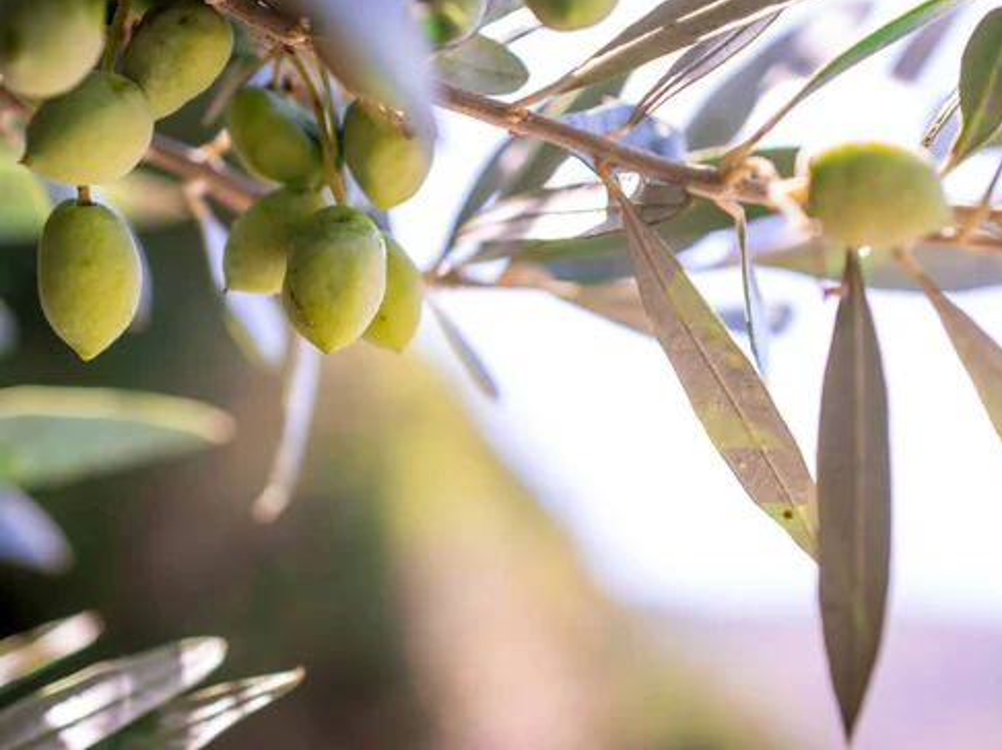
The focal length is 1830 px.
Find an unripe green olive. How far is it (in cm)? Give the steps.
Pixel: (87, 277)
Opposite edges: (83, 205), (93, 355)
Size in pixels = √((93 - 83)² + (355 - 205)²) = 150 px
Actual size ≈ 2.1 cm
Distance = focal length × actual size / size in pixels = 1830 × 2.1 / 150 = 25.6 cm
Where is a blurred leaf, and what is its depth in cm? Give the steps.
Pixel: (854, 495)
Opposite edges: (850, 734), (854, 256)
Size in pixels = √((854 - 850)² + (734 - 256)²) = 478 px
Actual size ≈ 6.2 cm
Distance = focal length × actual size / size in pixels = 1830 × 6.2 / 478 = 23.7 cm
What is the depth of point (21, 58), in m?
0.216
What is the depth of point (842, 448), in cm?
24.3
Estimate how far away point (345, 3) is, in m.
0.195
